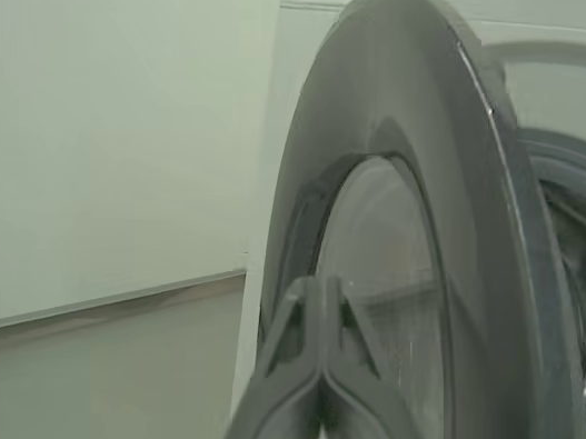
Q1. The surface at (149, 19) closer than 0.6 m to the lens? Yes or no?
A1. No.

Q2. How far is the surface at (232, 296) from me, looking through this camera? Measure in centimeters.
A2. Approximately 127.9 cm.

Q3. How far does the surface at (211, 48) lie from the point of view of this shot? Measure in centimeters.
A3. Approximately 109.1 cm.

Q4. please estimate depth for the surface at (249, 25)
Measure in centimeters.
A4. Approximately 111.6 cm.

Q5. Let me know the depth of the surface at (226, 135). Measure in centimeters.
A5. Approximately 114.3 cm.

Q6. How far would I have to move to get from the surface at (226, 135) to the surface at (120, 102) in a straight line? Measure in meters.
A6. Approximately 0.216 m.

